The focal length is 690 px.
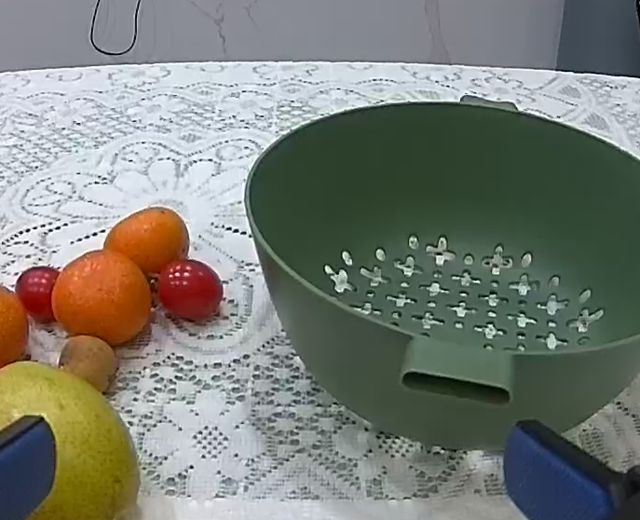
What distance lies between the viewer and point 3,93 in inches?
23.77

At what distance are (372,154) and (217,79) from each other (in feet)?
0.990

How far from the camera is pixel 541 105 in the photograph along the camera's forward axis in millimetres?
581

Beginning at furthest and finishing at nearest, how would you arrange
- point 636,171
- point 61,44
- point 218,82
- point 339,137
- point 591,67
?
point 61,44, point 591,67, point 218,82, point 339,137, point 636,171

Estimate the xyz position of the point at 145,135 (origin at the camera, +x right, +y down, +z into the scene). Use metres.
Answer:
(-0.132, -0.095, 0.516)

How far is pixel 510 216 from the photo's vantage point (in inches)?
14.67

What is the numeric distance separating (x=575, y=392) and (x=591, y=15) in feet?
5.115

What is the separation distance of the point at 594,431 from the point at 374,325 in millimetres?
135

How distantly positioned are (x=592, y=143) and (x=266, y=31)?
1543 mm

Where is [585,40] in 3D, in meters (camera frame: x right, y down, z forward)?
(0.658, -0.536, 1.576)

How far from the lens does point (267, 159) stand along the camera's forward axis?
30.9 cm

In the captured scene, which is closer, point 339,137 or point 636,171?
point 636,171

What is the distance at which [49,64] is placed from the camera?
178.4 cm

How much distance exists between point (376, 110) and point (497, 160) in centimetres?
7.1

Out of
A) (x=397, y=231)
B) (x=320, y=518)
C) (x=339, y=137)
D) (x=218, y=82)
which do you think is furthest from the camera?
(x=218, y=82)

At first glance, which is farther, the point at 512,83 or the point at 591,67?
the point at 591,67

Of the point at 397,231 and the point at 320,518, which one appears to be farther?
the point at 397,231

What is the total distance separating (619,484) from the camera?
94mm

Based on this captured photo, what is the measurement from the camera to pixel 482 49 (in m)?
1.777

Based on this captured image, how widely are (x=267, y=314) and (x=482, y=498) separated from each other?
0.467 ft

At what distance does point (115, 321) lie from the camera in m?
0.304

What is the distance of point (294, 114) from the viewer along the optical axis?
1.801 feet

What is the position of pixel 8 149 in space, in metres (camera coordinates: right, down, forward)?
(-0.241, -0.086, 0.502)
